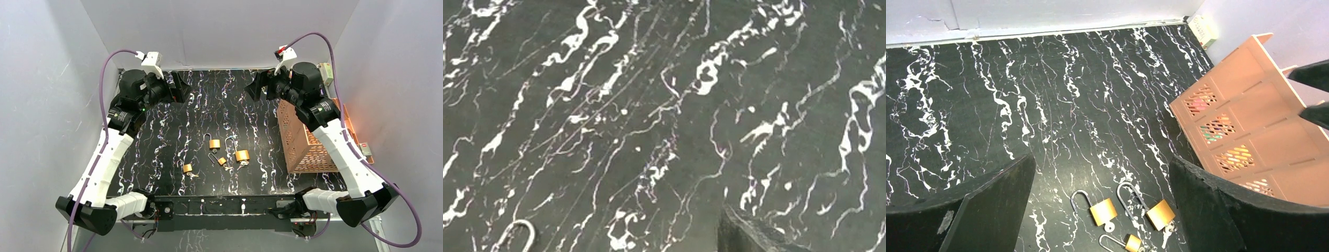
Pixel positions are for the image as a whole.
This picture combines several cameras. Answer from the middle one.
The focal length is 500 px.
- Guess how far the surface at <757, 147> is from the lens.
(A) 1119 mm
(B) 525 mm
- (B)
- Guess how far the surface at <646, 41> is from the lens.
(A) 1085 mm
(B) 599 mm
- (B)
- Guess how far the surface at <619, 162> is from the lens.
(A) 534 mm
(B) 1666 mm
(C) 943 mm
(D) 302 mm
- (A)
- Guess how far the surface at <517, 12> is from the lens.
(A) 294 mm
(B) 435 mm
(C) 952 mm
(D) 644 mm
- (D)
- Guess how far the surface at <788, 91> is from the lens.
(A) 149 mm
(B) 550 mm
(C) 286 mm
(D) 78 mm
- (B)
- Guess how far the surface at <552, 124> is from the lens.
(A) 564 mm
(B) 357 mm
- (A)
